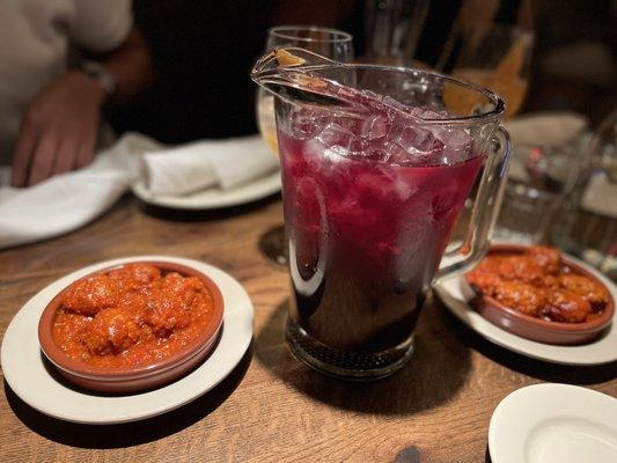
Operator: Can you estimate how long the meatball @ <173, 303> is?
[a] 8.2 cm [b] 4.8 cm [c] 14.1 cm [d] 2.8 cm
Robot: b
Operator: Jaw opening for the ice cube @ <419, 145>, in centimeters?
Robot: 2.9 cm
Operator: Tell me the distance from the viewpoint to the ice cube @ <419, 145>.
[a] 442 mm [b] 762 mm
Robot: a
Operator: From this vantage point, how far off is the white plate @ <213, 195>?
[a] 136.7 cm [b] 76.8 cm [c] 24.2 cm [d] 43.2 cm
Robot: b
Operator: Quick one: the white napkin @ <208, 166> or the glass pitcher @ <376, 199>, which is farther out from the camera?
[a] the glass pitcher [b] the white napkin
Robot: b
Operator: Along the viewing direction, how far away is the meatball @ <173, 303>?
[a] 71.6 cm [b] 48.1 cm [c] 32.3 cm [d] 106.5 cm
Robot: b
